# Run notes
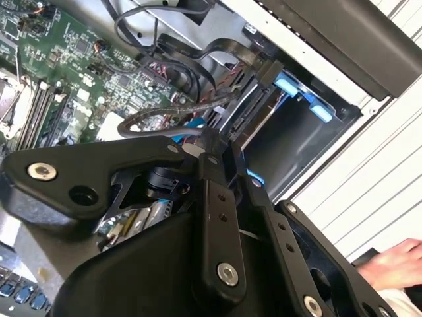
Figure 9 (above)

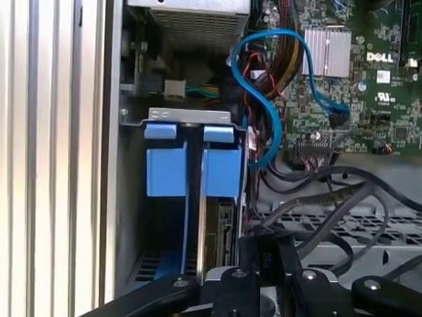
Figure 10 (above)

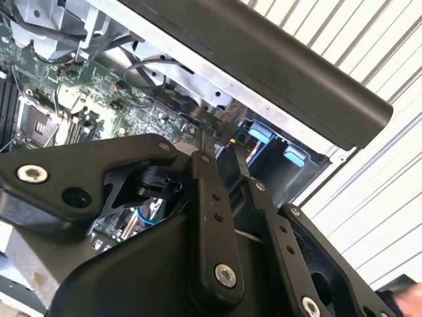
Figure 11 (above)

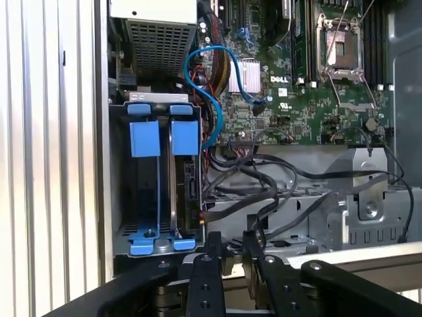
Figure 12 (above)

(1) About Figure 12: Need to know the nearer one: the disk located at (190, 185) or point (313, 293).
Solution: point (313, 293)
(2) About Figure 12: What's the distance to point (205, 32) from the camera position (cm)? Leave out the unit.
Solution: 29.2
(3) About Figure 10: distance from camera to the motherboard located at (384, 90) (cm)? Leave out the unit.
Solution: 33.4
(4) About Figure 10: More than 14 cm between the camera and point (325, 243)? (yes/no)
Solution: yes
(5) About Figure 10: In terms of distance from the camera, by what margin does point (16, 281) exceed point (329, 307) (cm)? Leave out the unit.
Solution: 26.6
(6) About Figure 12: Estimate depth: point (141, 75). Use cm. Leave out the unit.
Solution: 30.3
